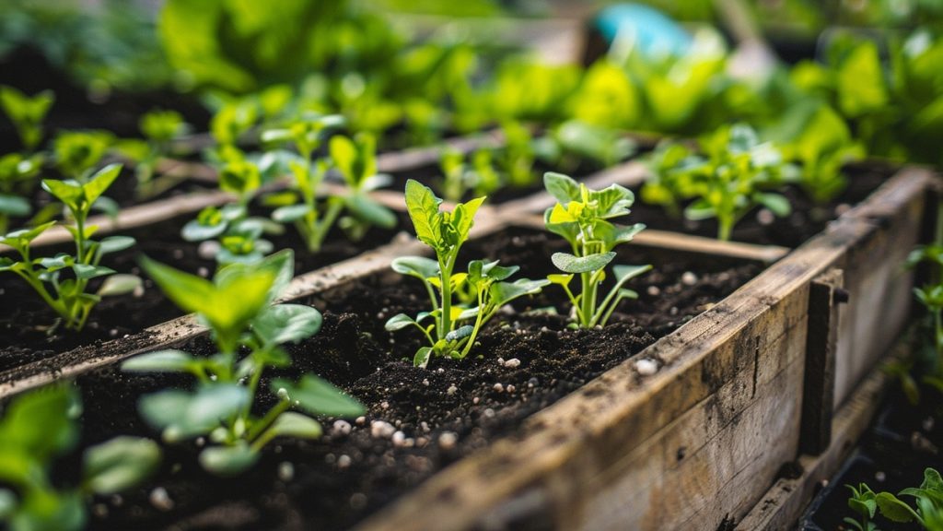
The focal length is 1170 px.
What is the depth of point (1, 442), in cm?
54.6
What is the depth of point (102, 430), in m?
0.696
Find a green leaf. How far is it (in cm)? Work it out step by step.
Position in the image: (319, 396)
Opposite edges: (272, 382), (364, 411)
Span in the image = sqrt((364 - 272)**2 + (411 - 382)**2) = 96 px
Real span ~ 5.1 cm
Depth = focal length * real span / span in the image = 1170 * 5.1 / 96 = 62.2 cm
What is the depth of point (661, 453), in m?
0.683
